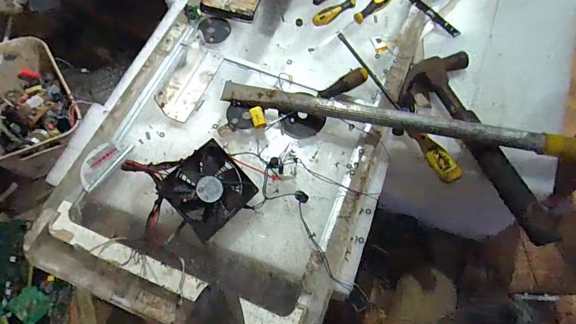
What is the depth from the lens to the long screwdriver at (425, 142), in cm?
51.6
